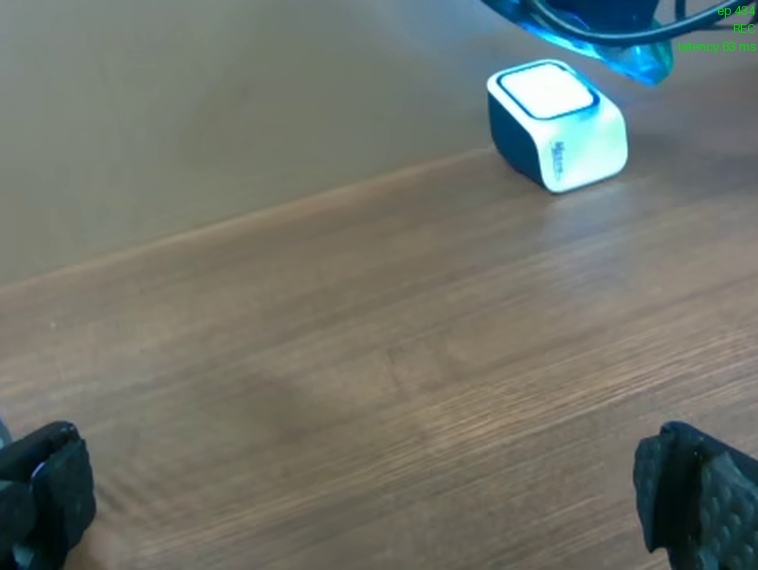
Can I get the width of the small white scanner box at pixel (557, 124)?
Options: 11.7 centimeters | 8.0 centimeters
11.7 centimeters
